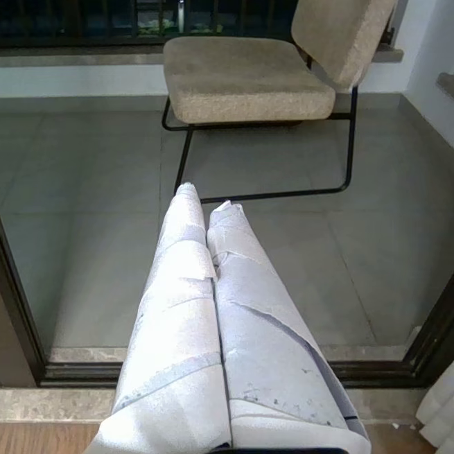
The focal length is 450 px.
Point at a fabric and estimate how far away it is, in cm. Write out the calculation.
Position in the image: (238, 79)
Endpoints: (165, 81), (314, 76)
Apparent size = sqrt((314 - 165)**2 + (81 - 76)**2) = 149 px
Actual size ~ 50.6 cm
Distance from the camera = focal length * actual size / apparent size = 450 * 50.6 / 149 = 152.8 cm
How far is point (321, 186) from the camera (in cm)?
169.9
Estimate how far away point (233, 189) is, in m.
1.70
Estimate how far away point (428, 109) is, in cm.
193.5
